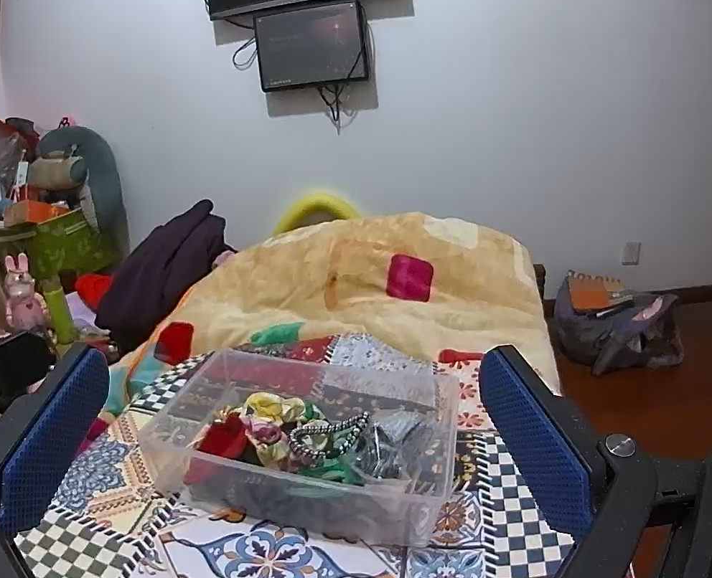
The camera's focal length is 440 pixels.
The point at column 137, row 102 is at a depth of 5.3 ft.
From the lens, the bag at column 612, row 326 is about 4.2 ft away.
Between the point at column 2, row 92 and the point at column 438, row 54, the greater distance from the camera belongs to the point at column 2, row 92.
